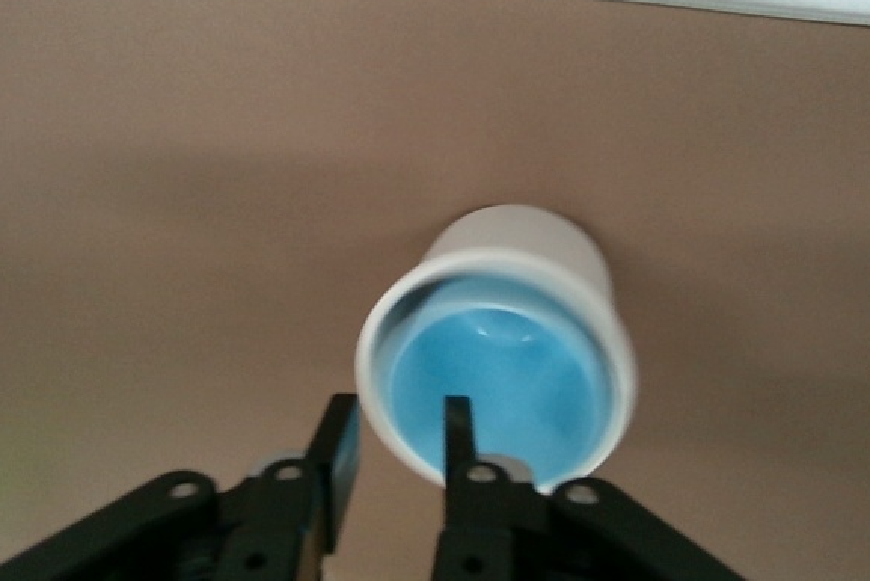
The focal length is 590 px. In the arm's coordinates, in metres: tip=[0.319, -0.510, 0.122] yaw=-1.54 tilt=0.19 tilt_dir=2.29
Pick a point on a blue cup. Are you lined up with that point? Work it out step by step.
Blue cup: pixel (507, 371)
Where the gripper would land: (425, 373)
Error right in the image ≈ 0.029 m
Error up in the image ≈ -0.003 m
Image right, in the arm's axes = (cos(yaw), sin(yaw)) = (cos(-1.54), sin(-1.54)) = (0.031, -1.000)
Image up, in the arm's axes = (-sin(yaw), cos(yaw)) = (1.000, 0.031)
Move = error right × image right + error up × image up = 0.029 × (0.031, -1.000) + (-0.003) × (1.000, 0.031) = (-0.002, -0.029) m
Target = tip + move = (0.319, -0.510) + (-0.002, -0.029) = (0.317, -0.539) m
Length of the move = √((-0.002)² + (-0.029)²) = 0.029 m
Lined up (within 0.02 m)? 0.029 ≥ 0.02, so no
